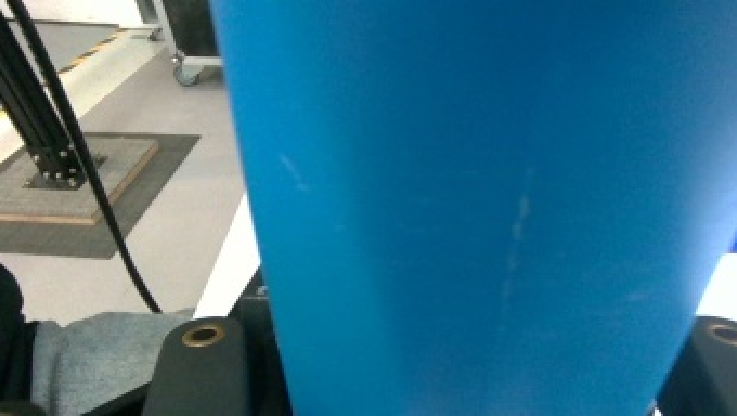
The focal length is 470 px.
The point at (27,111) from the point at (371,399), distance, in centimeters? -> Looks like 169.1 centimeters.
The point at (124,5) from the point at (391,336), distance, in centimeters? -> Looks like 341.5 centimeters.
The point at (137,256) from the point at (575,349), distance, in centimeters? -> Looks like 141.1 centimeters.
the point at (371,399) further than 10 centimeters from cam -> Nope
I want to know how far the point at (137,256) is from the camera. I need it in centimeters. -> Estimated at 130.1 centimeters.
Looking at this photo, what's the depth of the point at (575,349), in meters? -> It's roughly 0.052 meters from the lens.
